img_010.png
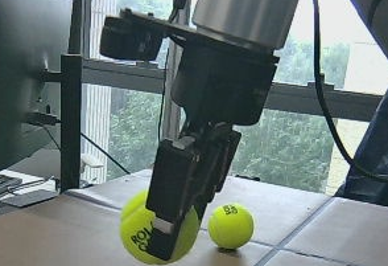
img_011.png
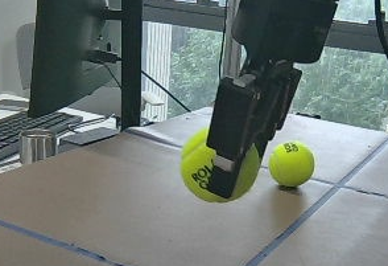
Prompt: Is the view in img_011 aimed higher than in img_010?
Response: no

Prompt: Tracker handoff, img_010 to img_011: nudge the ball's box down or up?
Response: up

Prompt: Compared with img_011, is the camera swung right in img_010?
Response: yes

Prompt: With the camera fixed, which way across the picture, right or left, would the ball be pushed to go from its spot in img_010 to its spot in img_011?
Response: right

